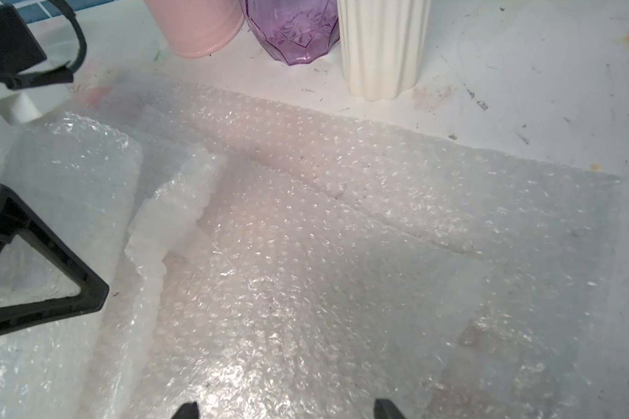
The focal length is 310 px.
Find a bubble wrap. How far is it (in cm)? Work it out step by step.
Position in the image: (299, 326)
Endpoints: (164, 288), (589, 325)
Size in pixels = sqrt((589 - 164)^2 + (325 - 288)^2) = 427 px
Real size ≈ 25.5 cm
Depth = focal length * real size / size in pixels = 310 * 25.5 / 427 = 18.5 cm
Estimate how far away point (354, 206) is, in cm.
22.1
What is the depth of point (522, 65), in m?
0.231
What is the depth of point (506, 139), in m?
0.212
